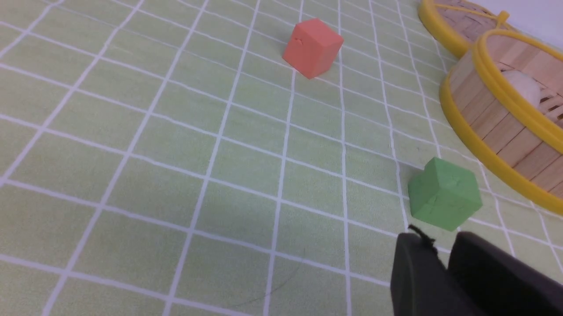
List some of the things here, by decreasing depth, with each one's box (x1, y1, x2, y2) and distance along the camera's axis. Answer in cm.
round wicker basket: [418, 0, 515, 58], 57.1 cm
white round object: [502, 70, 541, 108], 38.5 cm
round wicker basket: [440, 29, 563, 214], 35.5 cm
red block: [283, 18, 344, 79], 35.0 cm
green block: [408, 157, 483, 231], 27.7 cm

